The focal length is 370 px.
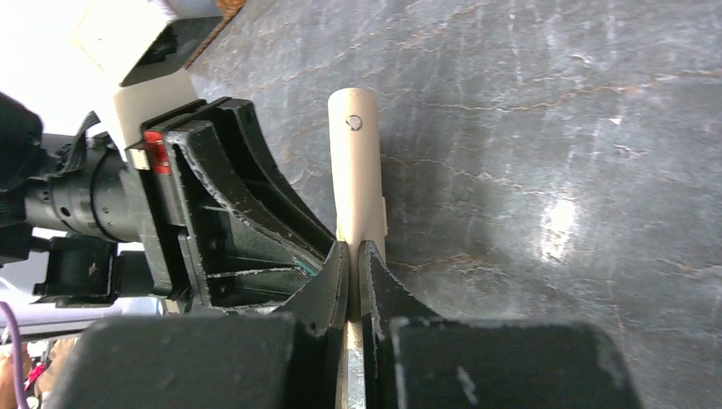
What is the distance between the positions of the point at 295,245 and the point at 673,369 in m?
0.147

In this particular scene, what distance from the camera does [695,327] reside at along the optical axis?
110mm

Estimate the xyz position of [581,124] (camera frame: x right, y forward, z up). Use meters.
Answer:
(0.085, 0.140, 0.031)

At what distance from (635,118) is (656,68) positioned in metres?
0.017

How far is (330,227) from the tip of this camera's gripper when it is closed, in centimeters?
10.6

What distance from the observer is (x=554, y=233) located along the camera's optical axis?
0.470 ft

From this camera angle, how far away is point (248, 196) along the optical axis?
176 millimetres

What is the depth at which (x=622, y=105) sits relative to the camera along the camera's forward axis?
0.130 meters

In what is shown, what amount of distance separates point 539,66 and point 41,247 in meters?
0.500

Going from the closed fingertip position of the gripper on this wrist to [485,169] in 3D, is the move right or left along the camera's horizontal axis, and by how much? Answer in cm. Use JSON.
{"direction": "right", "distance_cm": 5.9}

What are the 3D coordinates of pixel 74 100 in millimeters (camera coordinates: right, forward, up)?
(-491, 627, 182)

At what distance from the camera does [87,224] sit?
7.56 inches

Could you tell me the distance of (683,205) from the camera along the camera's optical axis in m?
0.115

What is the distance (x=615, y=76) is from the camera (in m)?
0.133

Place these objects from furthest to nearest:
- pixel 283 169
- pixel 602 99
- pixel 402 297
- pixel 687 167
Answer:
pixel 283 169 > pixel 602 99 > pixel 687 167 > pixel 402 297

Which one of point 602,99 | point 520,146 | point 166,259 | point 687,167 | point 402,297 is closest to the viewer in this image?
point 402,297

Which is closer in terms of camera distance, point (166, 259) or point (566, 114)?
point (566, 114)

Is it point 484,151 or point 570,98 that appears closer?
point 570,98

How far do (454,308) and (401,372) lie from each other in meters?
0.153

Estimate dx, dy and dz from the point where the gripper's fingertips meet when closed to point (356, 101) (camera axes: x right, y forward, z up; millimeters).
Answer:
(0, 1, 60)

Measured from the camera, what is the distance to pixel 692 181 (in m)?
0.114

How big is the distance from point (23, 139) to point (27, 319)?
26.76 inches

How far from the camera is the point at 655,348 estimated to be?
116mm

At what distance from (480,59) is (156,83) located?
0.505ft

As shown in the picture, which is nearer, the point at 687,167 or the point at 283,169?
the point at 687,167

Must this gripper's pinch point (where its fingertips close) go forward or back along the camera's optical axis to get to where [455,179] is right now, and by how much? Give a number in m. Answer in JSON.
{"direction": "forward", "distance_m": 0.031}

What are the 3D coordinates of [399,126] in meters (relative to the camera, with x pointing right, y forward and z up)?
(0.023, 0.213, 0.046)
